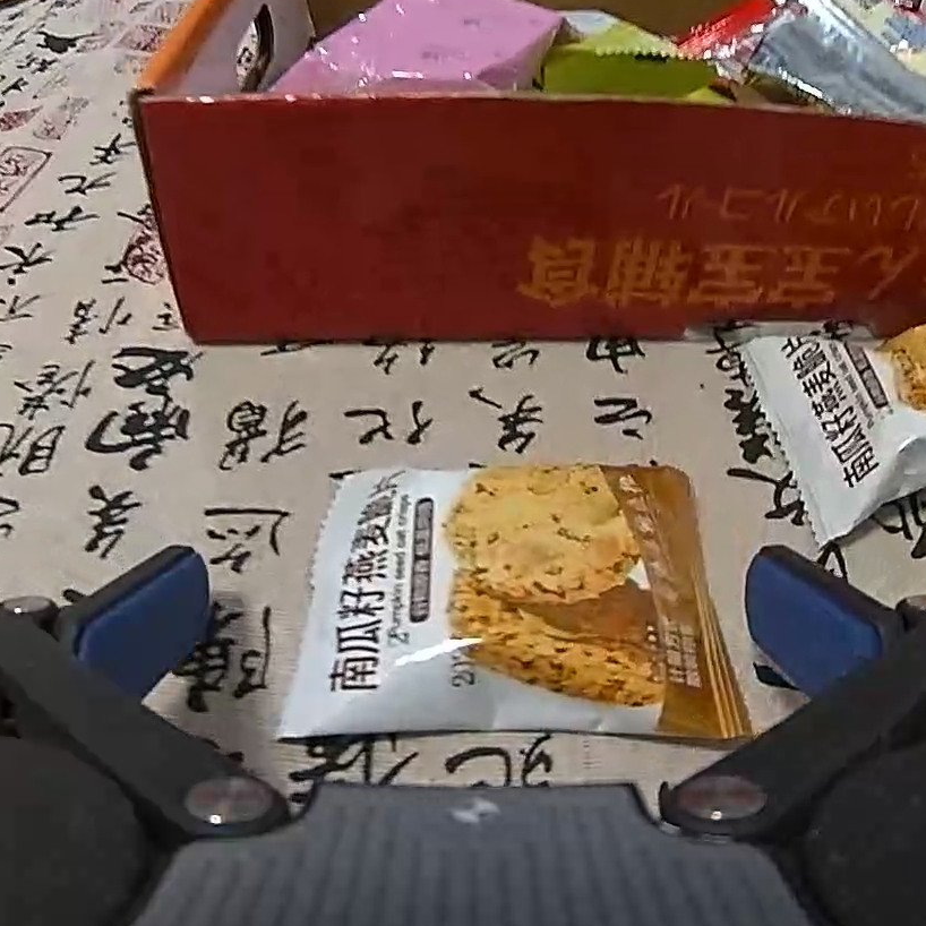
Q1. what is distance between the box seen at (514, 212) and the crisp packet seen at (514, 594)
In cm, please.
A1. Measured in 3D, the distance from the box seen at (514, 212) to the crisp packet seen at (514, 594) is 8.8 centimetres.

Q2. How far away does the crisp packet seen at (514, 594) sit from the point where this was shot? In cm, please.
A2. The estimated depth of the crisp packet seen at (514, 594) from the camera is 14.2 centimetres.

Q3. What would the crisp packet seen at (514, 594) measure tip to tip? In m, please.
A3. From one end to the other, the crisp packet seen at (514, 594) is roughly 0.076 metres.

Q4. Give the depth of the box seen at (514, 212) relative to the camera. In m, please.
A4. The camera sees the box seen at (514, 212) at a depth of 0.190 metres.

